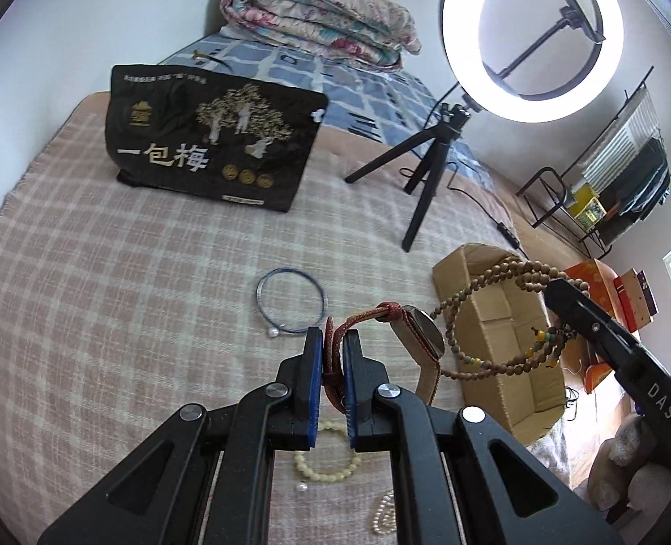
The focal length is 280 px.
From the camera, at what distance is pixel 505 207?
0.61m

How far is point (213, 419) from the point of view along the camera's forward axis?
0.226 ft

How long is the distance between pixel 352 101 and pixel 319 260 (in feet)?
1.80

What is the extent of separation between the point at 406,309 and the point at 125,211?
0.977 feet

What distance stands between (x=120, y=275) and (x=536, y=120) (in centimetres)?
49.7

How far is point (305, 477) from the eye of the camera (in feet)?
0.61

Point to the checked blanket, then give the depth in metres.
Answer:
(105, 320), 0.178 metres

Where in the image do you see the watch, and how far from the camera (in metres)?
[419, 337], 0.120 metres

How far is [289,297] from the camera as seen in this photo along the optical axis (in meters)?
0.27

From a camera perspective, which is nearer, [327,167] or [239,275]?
[239,275]

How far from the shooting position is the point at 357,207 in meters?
0.37

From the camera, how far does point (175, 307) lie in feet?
0.71

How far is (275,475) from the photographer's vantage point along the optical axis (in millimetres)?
177

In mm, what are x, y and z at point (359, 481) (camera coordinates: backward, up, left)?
(-196, -189, -22)

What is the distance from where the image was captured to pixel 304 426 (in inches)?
2.72

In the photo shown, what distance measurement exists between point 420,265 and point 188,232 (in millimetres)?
290

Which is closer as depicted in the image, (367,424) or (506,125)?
(367,424)

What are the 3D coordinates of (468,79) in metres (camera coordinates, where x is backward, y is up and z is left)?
(-0.202, 0.191, -0.134)

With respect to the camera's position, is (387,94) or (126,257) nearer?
(126,257)
